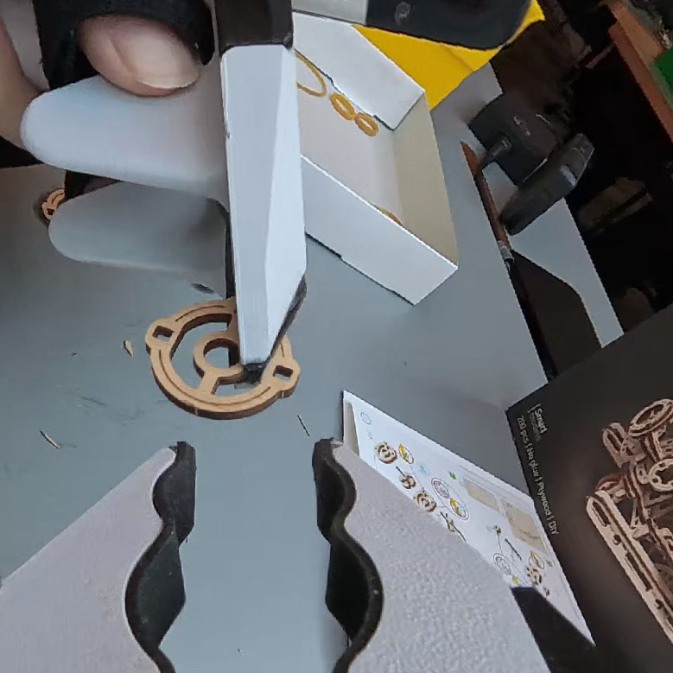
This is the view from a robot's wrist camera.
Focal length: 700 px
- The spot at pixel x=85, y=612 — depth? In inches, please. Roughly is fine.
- around 3 in
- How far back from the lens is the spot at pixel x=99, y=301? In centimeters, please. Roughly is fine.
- around 26 cm
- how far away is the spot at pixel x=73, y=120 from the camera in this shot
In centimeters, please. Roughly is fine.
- around 16 cm
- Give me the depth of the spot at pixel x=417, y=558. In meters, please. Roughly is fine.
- around 0.10 m
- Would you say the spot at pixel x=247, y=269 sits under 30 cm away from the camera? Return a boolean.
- true
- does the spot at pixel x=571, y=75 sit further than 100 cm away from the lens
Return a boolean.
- true
